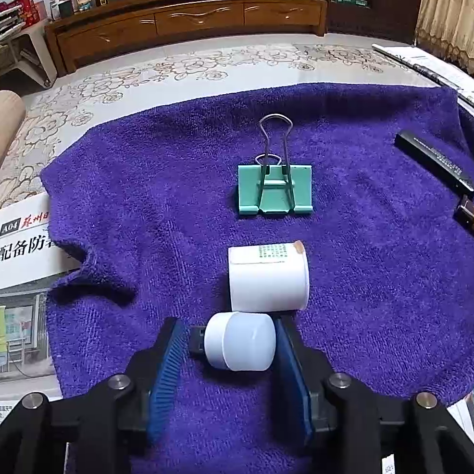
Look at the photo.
Measure the width of the white bottle from the image. (Unit: inches)
1.2 inches
Distance, the green binder clip at column 274, row 191 to the wooden cabinet at column 185, row 20 (inches)?
74.0 inches
Tell which is farther away: the wooden cabinet or the green binder clip.
The wooden cabinet
Camera-wise, the small white cylinder or the purple towel, which is closer?
The small white cylinder
